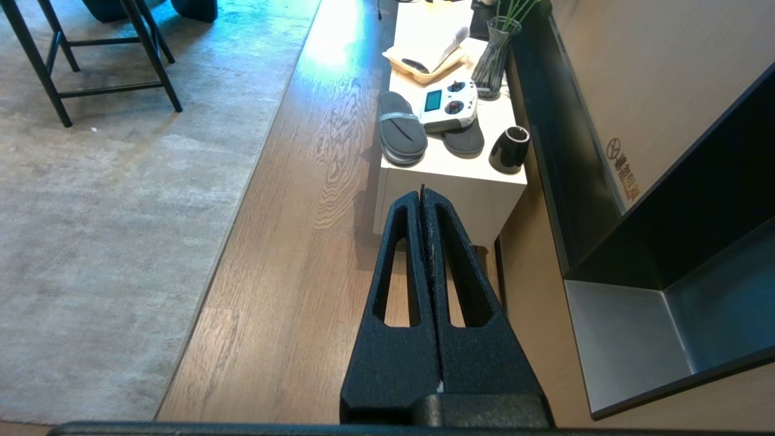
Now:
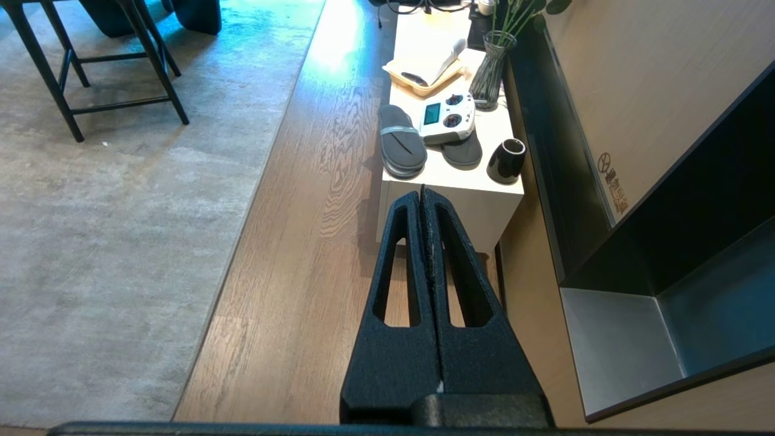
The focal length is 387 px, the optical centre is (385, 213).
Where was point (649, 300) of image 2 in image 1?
[656, 294]
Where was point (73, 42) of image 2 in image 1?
[63, 26]
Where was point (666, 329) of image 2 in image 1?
[674, 324]
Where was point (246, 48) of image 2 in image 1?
[242, 36]
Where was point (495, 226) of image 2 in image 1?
[496, 217]
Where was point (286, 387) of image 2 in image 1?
[278, 381]
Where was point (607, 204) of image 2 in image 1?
[616, 192]
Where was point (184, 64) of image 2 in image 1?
[178, 51]
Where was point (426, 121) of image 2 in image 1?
[427, 108]
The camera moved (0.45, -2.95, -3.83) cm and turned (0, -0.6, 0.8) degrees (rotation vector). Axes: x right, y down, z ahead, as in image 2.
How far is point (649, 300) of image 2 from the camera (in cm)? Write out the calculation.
Match in image 1: (656, 294)
Lens distortion: too large to triangulate
Depth ~ 88.0 cm
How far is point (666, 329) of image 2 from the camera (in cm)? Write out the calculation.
Match in image 1: (674, 324)
Lens distortion: too large to triangulate
Depth ~ 83.5 cm
